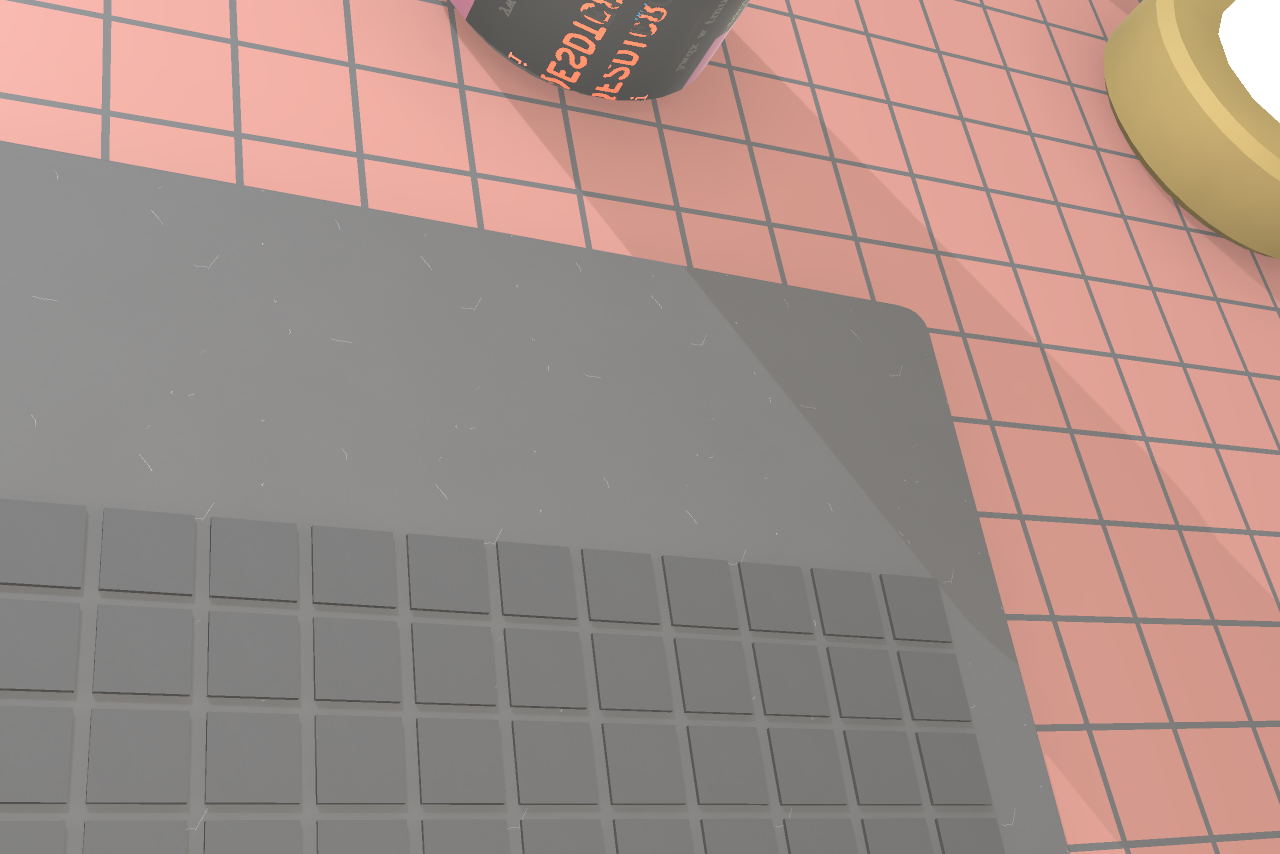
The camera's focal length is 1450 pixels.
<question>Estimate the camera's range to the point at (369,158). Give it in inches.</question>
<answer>about 13.8 inches</answer>
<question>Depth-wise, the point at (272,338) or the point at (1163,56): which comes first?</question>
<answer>the point at (272,338)</answer>
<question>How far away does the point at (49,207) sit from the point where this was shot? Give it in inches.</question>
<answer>about 11.4 inches</answer>
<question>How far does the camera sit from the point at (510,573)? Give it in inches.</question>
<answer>about 11.5 inches</answer>
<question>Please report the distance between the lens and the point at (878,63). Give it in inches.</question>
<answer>about 18.2 inches</answer>
